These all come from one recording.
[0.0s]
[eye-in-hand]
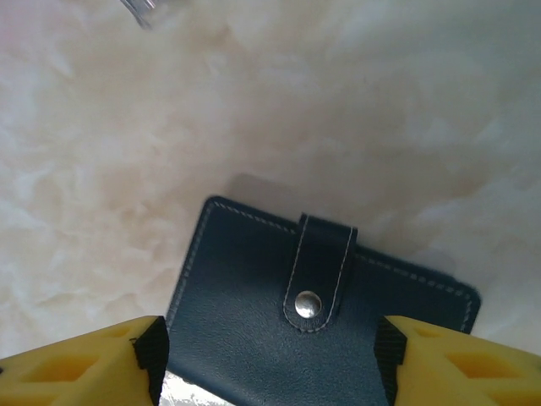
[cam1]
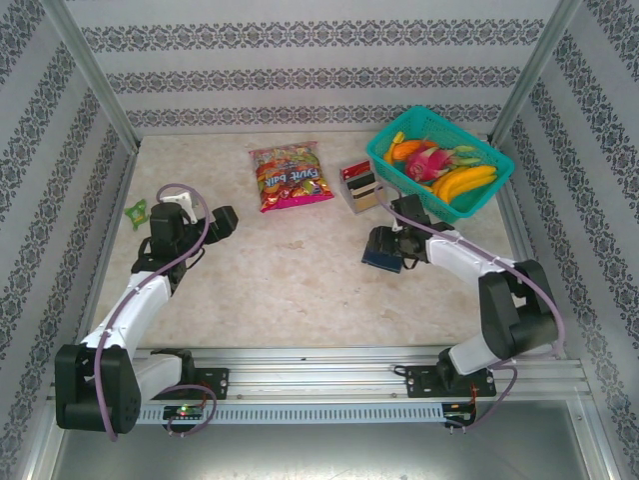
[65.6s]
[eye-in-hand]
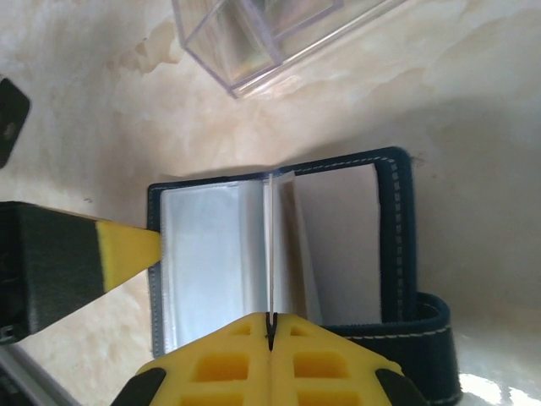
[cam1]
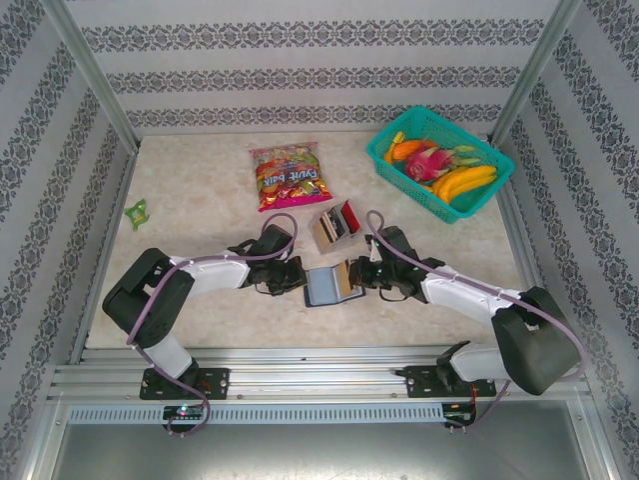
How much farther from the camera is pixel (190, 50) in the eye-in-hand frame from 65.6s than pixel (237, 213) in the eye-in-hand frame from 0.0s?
5.3 cm.
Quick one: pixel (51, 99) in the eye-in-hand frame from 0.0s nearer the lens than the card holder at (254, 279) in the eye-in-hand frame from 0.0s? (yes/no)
No.
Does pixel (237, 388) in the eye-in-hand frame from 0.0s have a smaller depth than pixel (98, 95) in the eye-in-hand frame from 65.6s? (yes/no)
Yes.
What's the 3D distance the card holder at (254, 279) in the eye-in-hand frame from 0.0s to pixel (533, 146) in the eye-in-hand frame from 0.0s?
Roughly 11.2 cm.
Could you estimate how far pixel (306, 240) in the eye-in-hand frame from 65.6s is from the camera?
Roughly 13.6 cm.
